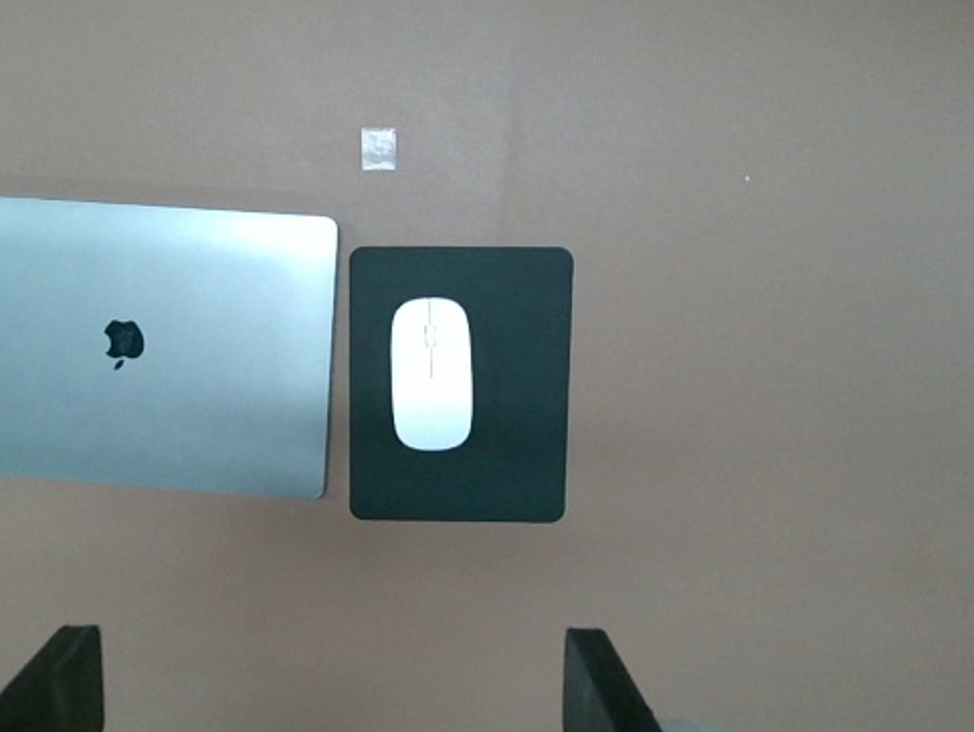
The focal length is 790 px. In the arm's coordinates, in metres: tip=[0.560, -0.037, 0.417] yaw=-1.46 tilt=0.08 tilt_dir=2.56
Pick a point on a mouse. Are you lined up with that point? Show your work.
Mouse: pixel (429, 326)
Where the gripper would land: (400, 349)
Gap right in the picture ~ 0.022 m
Gap up in the picture ~ 0.016 m
Picture right, in the arm's axes = (cos(yaw), sin(yaw)) = (cos(-1.46), sin(-1.46)) = (0.111, -0.994)
Picture up, in the arm's axes = (-sin(yaw), cos(yaw)) = (0.994, 0.111)
Move = gap right * picture right + gap up * picture up = 0.022 * (0.111, -0.994) + 0.016 * (0.994, 0.111) = (0.018, -0.020) m
Goal = tip + move = (0.560, -0.037) + (0.018, -0.020) = (0.578, -0.057) m
Distance to move = sqrt(0.018**2 + (-0.020)**2) = 0.027 m
Lined up (within 0.02 m)? 0.027 >= 0.02, so no
